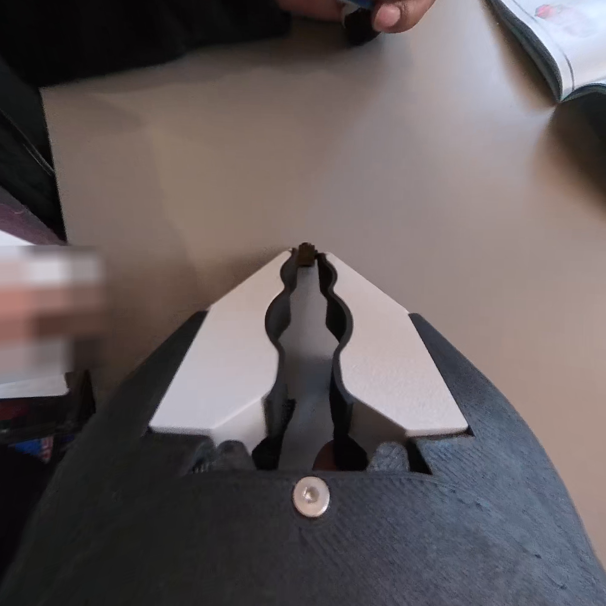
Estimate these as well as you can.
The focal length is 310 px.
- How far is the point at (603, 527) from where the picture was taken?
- approximately 13.3 centimetres
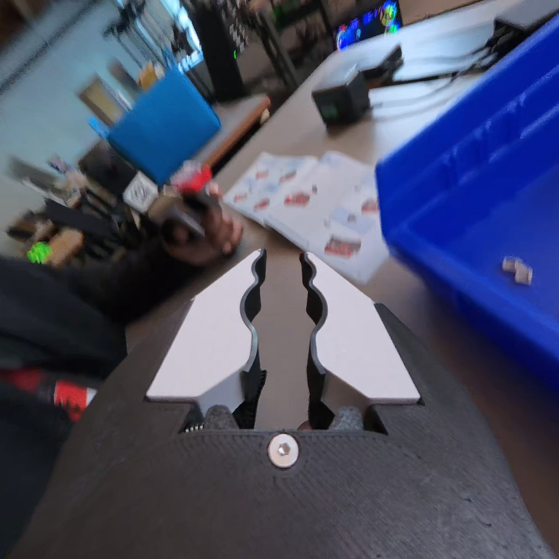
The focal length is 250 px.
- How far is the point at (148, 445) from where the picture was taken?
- approximately 5.5 centimetres
